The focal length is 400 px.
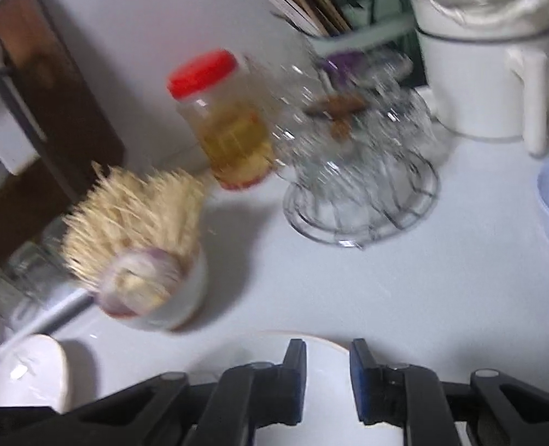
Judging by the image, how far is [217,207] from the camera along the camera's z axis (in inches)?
20.57

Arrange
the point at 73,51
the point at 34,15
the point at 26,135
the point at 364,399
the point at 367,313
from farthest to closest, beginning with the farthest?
the point at 73,51
the point at 34,15
the point at 26,135
the point at 367,313
the point at 364,399

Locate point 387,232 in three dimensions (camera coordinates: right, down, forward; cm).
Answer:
(10.9, 0.9, 38.3)

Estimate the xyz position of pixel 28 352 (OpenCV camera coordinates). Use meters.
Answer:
(-0.309, 0.152, 0.416)

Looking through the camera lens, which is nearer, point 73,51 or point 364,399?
point 364,399

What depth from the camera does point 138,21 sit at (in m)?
0.467

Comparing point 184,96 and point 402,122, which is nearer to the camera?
point 402,122

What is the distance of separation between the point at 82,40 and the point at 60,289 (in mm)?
333

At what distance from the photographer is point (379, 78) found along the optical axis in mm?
362

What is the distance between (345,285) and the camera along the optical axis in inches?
14.02

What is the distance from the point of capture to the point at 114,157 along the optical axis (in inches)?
19.02

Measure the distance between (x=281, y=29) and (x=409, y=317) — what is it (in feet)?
1.394

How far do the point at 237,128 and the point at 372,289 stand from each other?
0.270m

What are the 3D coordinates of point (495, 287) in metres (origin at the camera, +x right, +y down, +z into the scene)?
(0.180, 0.052, 0.294)

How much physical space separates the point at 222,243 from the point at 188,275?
12.3 cm

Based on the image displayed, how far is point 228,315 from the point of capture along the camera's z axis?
381 mm

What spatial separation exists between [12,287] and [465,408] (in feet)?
1.939

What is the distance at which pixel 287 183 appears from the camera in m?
0.503

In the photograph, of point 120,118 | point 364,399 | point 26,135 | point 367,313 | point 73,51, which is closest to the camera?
point 364,399

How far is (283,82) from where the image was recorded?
413mm

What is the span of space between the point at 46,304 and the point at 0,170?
0.693 feet

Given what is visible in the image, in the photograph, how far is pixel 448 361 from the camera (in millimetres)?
266

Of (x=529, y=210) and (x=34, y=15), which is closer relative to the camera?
(x=529, y=210)
